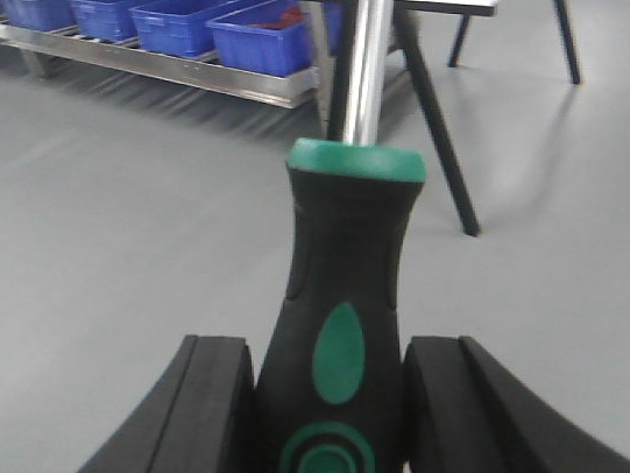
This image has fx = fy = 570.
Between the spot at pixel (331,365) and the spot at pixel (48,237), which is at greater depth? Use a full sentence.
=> Measured from the camera, the farther of the spot at pixel (331,365) and the spot at pixel (48,237) is the spot at pixel (48,237).
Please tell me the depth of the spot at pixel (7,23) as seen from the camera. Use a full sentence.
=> Relative to the camera, the spot at pixel (7,23) sits at a depth of 2.79 metres.
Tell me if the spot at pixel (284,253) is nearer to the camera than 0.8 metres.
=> Nope
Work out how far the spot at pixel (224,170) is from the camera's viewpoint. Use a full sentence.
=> Along the camera's viewing axis, the spot at pixel (224,170) is 2.19 metres out.
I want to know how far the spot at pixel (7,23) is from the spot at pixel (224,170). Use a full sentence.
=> The estimated distance from the spot at pixel (224,170) to the spot at pixel (7,23) is 1.49 metres.
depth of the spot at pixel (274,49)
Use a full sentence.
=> From where the picture was taken, the spot at pixel (274,49) is about 1.85 metres away.
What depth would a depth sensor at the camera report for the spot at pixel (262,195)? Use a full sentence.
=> The spot at pixel (262,195) appears at a camera distance of 2.03 metres.
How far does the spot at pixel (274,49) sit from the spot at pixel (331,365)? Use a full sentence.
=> The distance of the spot at pixel (331,365) from the spot at pixel (274,49) is about 1.86 metres.
